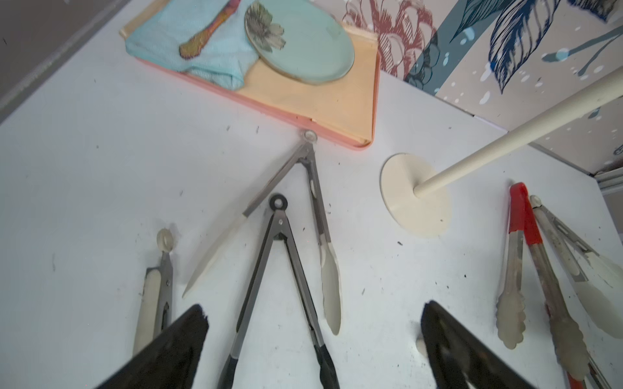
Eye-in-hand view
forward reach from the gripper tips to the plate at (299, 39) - 41 cm
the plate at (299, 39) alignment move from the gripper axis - 2 cm to the left; 14 cm up
